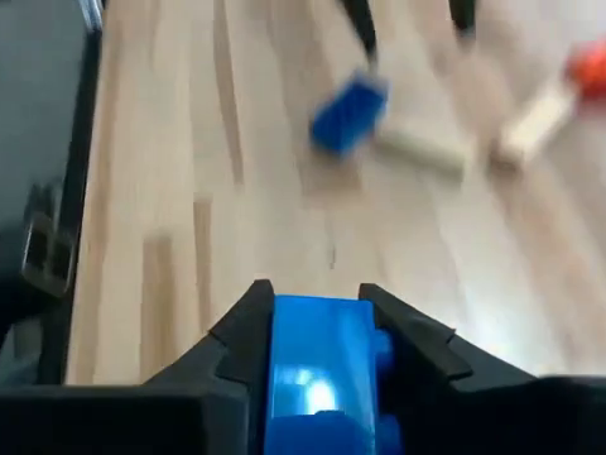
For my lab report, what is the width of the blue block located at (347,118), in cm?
3.9cm.
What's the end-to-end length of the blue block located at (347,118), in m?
0.072m.
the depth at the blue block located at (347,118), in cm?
32.3cm.
